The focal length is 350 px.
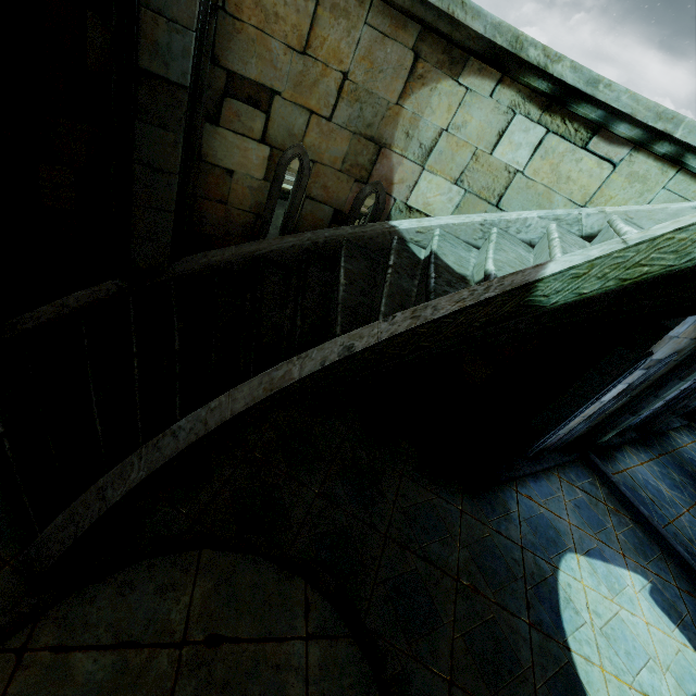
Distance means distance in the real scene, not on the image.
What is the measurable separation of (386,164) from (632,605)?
662 centimetres

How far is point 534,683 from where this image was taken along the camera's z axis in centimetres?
353

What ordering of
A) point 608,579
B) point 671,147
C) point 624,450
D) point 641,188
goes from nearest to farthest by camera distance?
1. point 671,147
2. point 641,188
3. point 608,579
4. point 624,450

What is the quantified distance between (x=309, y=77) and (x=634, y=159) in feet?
10.4

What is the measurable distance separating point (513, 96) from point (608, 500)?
22.1 ft

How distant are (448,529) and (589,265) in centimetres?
401

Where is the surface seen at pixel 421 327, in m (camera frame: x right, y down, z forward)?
(0.40, -0.11, 1.90)

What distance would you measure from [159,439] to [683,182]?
4.98 meters

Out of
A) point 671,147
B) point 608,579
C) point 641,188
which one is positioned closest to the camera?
point 671,147

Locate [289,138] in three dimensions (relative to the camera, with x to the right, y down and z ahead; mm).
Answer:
(-615, -2211, 3676)

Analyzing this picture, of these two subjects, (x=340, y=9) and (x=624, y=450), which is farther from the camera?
(x=624, y=450)

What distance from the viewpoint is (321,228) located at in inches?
170

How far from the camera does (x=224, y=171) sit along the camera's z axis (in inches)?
147

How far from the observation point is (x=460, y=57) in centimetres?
329

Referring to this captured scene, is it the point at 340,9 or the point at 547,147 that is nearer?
the point at 340,9

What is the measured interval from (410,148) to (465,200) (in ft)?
2.75

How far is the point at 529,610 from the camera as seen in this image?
13.4 ft

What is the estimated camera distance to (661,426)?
31.3ft

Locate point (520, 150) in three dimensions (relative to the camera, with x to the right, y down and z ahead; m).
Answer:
(1.77, -2.03, 3.58)

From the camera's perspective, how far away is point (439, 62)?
10.9ft

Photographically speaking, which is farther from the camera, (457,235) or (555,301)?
(457,235)

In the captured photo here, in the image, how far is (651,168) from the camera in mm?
3219

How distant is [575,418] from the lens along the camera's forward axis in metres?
5.28
